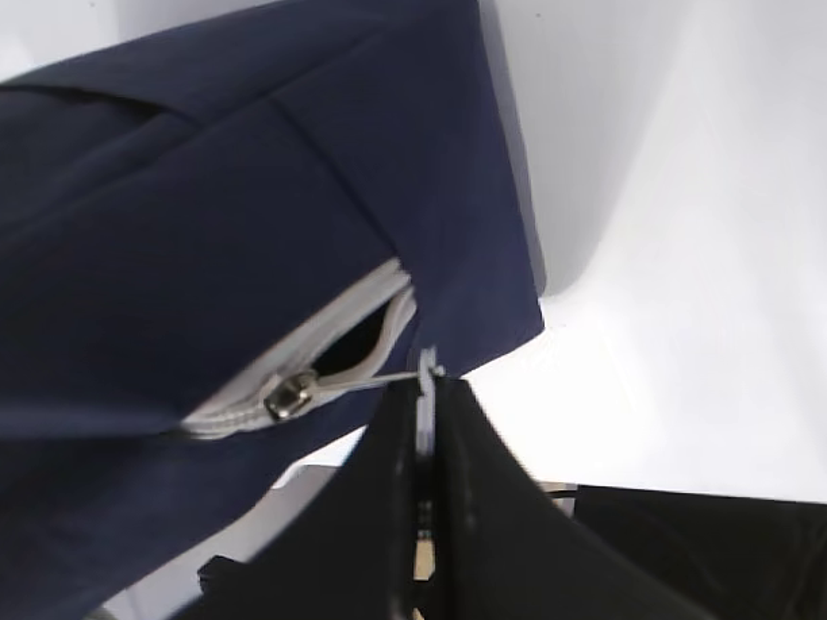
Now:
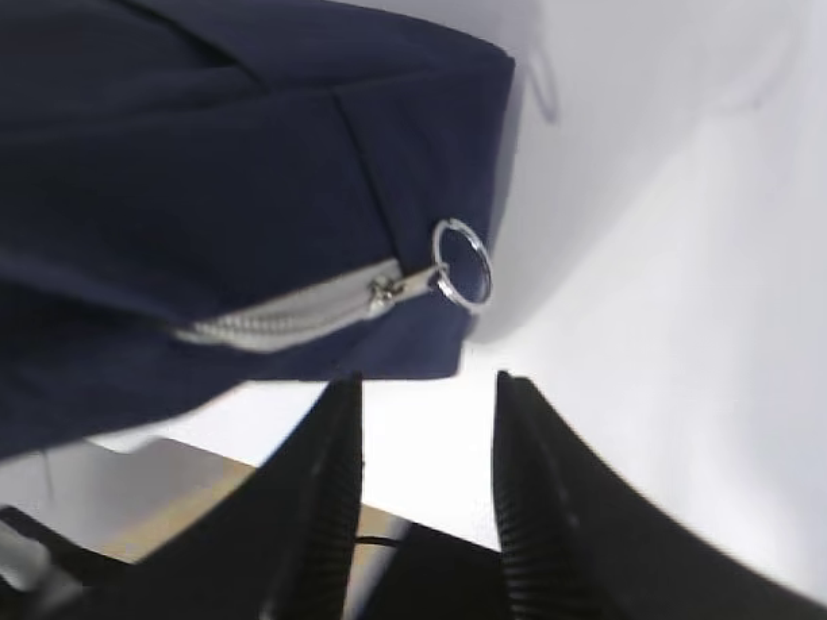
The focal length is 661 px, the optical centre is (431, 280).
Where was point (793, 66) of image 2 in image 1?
out of view
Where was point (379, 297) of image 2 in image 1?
moved
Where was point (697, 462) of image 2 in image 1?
[803, 341]
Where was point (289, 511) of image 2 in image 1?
on the gripper
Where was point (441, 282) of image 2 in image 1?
moved
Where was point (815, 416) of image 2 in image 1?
out of view
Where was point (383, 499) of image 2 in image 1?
hidden
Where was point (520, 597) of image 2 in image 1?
on the gripper
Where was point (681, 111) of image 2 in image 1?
out of view
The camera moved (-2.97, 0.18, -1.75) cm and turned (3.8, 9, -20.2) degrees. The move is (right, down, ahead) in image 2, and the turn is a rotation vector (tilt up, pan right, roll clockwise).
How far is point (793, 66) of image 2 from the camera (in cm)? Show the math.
Match in image 1: out of view, so can't triangulate
Depth by eye ≈ 20.8 cm
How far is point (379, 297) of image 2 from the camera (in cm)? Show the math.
Match in image 1: it moved, so can't triangulate
Depth by eye ≈ 17.9 cm
